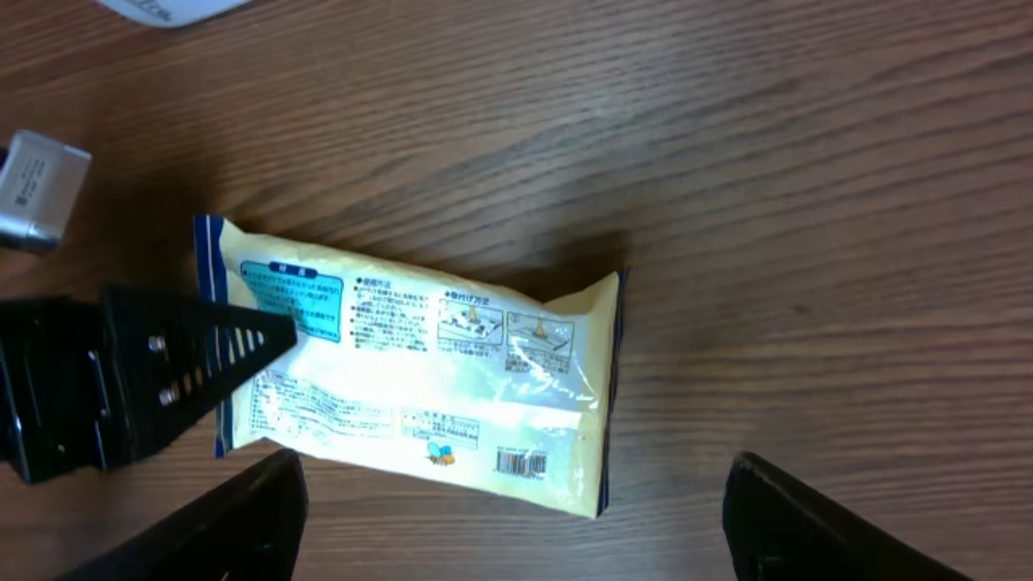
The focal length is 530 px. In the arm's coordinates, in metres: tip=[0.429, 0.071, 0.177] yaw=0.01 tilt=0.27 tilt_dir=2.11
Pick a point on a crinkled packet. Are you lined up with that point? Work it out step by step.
Crinkled packet: pixel (443, 380)
Where the gripper would land: (559, 298)
Error right in the image ≈ -0.054 m
Error up in the image ≈ -0.041 m
Image right, in the arm's axes = (cos(yaw), sin(yaw)) = (cos(0.01), sin(0.01)) = (1.000, 0.010)
Image up, in the arm's axes = (-sin(yaw), cos(yaw)) = (-0.010, 1.000)
Move = error right * image right + error up * image up = -0.054 * (1.000, 0.010) + (-0.041) * (-0.010, 1.000) = (-0.054, -0.042) m
Goal = tip + move = (0.429, 0.071) + (-0.054, -0.042) = (0.375, 0.029) m
Distance to move = sqrt((-0.054)^2 + (-0.042)^2) = 0.068 m
Lined up (within 0.02 m)? 0.068 >= 0.02, so no
